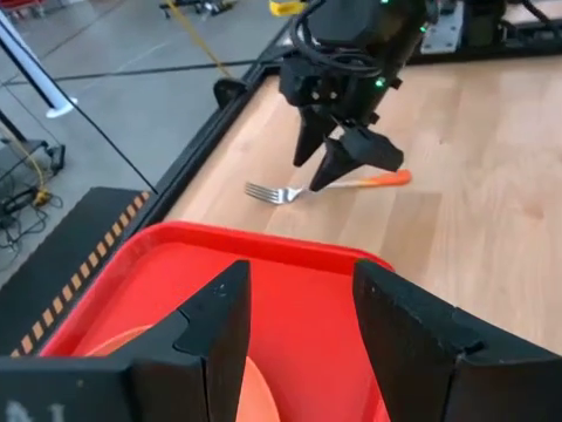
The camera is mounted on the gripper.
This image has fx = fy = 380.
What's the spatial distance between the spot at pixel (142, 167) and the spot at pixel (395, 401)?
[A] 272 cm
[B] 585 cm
A
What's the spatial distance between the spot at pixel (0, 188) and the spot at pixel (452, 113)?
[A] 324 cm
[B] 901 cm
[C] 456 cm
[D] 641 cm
A
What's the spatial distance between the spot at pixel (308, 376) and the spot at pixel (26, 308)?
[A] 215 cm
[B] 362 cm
A
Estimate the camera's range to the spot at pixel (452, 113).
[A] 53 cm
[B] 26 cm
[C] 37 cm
A
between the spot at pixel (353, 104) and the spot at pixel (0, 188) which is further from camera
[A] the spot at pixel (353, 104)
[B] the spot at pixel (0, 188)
B
